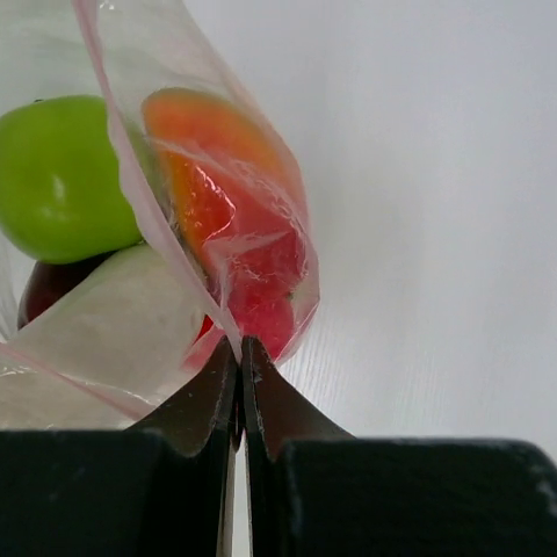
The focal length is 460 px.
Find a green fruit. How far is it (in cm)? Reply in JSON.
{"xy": [58, 203], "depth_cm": 19.5}
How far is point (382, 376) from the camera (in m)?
0.41
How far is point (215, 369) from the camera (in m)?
0.11
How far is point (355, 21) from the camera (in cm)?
41.7
